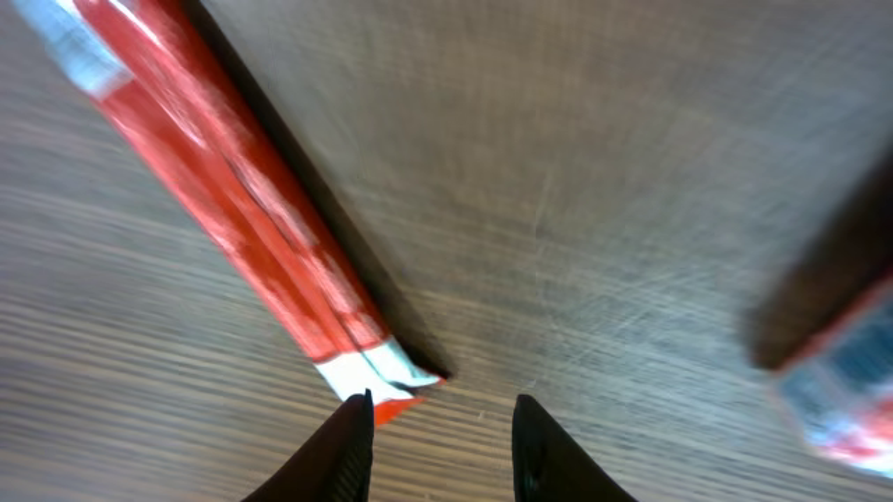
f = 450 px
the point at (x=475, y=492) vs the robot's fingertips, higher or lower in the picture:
Lower.
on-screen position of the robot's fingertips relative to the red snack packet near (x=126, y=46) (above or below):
Below.
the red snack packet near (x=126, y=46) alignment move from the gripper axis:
6.6 cm to the left; 7.1 cm up.
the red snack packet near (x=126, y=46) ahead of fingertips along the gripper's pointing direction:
3.0 cm.
